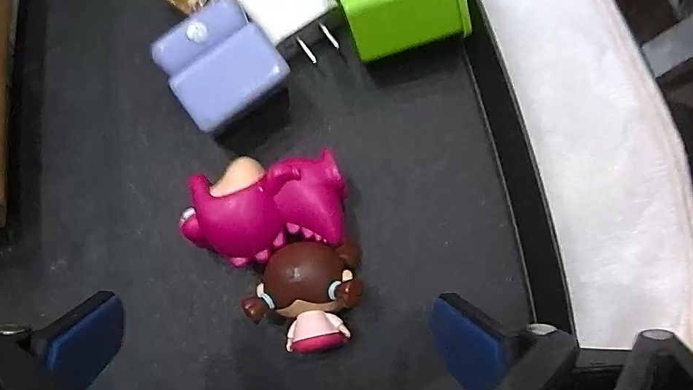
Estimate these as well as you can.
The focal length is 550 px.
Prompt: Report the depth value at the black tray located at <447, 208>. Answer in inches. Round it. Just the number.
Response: 8

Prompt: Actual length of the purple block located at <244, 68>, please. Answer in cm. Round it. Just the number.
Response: 4

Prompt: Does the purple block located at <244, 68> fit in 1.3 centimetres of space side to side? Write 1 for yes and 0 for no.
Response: 0

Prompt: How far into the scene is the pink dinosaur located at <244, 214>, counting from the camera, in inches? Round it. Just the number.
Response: 8

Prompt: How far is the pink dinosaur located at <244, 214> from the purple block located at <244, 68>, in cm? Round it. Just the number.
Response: 5

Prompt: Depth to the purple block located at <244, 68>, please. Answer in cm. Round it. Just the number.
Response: 20

